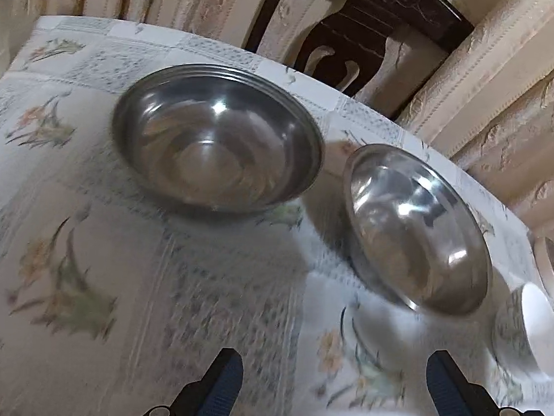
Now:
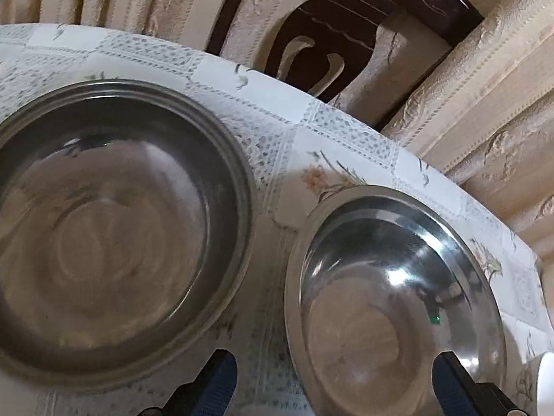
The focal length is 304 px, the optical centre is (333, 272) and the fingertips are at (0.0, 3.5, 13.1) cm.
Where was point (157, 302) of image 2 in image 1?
[253, 201]
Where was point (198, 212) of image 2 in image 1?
[281, 152]
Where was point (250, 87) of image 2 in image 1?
[297, 83]
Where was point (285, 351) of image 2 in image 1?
[335, 243]
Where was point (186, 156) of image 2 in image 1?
[271, 118]
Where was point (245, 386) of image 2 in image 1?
[309, 261]
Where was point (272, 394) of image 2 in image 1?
[326, 269]
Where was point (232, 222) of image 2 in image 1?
[308, 158]
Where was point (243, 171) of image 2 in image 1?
[314, 130]
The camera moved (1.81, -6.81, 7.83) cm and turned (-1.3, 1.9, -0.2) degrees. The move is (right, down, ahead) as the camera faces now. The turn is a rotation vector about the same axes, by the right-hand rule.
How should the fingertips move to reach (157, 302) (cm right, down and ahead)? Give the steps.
In image 1: (253, 201)
Lens distortion: too large to triangulate
Depth ≈ 12.2 cm
Right of the camera ≈ -8.0 cm
Down from the camera ≈ 1.4 cm
Offset = (right, down, depth) - fingertips = (-8.0, 1.4, 12.2) - (0.0, 3.5, 13.1) = (-8.0, -2.1, -0.9) cm
Between the fingers? no
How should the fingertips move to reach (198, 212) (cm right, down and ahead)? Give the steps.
In image 1: (281, 152)
Lens distortion: too large to triangulate
Depth ≈ 13.2 cm
Right of the camera ≈ -6.4 cm
Down from the camera ≈ -2.8 cm
Offset = (right, down, depth) - fingertips = (-6.4, -2.8, 13.2) - (0.0, 3.5, 13.1) = (-6.4, -6.3, 0.1) cm
Between the fingers? no
